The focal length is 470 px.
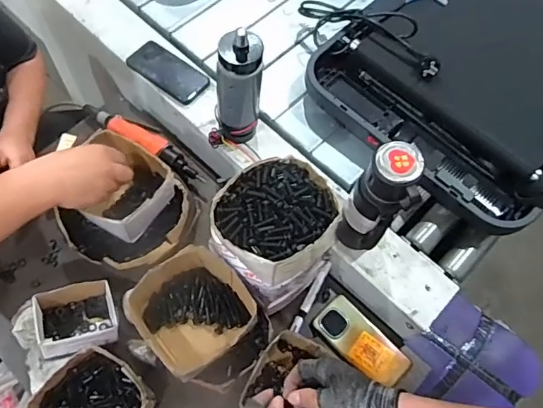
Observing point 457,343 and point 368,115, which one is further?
point 457,343

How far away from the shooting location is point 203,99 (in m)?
0.905

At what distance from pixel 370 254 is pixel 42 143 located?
77.2 cm

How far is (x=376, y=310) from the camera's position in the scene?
0.836 metres

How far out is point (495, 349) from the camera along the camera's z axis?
1.180 metres

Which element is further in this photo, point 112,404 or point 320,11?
point 320,11

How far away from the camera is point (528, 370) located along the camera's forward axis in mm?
1169

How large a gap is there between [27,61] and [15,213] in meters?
0.501

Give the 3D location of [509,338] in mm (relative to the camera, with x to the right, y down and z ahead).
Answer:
(584, 331, 1190)

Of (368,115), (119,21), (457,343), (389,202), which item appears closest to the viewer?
(389,202)

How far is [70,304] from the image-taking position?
768 mm

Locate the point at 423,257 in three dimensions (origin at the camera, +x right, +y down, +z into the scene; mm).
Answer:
(257, 90, 816)

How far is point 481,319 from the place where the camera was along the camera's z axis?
1.210m

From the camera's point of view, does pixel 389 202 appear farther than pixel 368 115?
No

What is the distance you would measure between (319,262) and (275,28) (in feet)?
1.741

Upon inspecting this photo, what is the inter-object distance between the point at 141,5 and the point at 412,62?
57.8cm

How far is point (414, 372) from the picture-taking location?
2.625 feet

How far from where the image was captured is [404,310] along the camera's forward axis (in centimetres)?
78.0

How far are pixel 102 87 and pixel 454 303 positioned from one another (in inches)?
41.41

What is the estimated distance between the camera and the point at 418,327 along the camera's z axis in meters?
0.774

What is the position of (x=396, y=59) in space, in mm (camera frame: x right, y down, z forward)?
(232, -269, 898)

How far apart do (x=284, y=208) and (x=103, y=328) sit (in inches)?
15.08

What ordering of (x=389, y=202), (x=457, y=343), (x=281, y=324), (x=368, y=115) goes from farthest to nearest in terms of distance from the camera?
(x=457, y=343) > (x=368, y=115) > (x=281, y=324) > (x=389, y=202)
